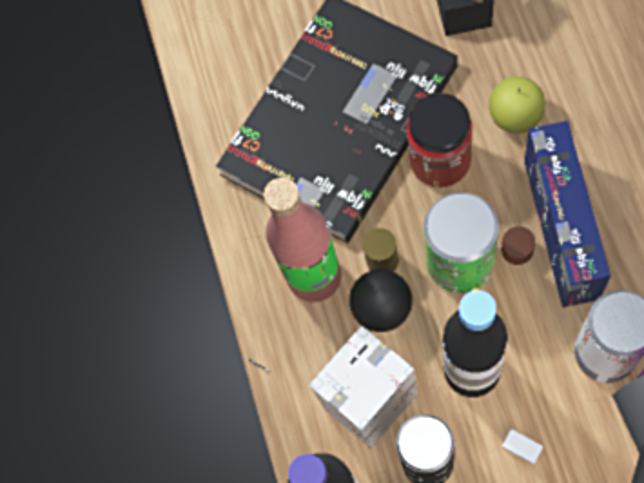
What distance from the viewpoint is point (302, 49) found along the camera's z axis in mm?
1216

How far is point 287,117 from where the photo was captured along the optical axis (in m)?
1.19

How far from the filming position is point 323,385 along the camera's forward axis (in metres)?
0.98

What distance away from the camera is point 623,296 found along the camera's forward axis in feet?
3.20

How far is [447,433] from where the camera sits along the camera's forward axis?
93.9cm

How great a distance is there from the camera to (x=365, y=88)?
1.19 metres

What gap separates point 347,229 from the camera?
113.5 centimetres
